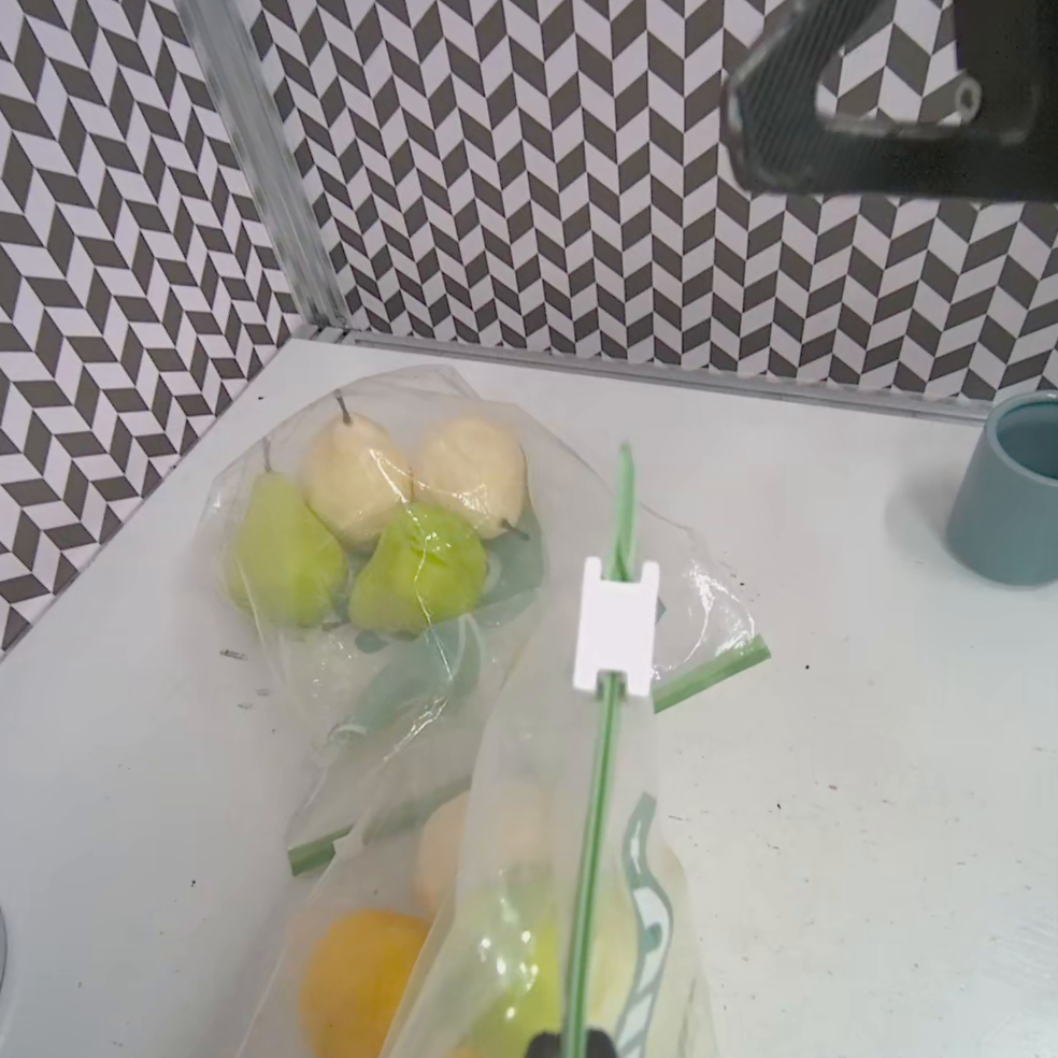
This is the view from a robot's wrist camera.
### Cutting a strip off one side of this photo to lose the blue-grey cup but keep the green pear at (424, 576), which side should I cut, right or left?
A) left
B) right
B

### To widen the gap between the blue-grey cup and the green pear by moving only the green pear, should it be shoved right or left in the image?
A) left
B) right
A

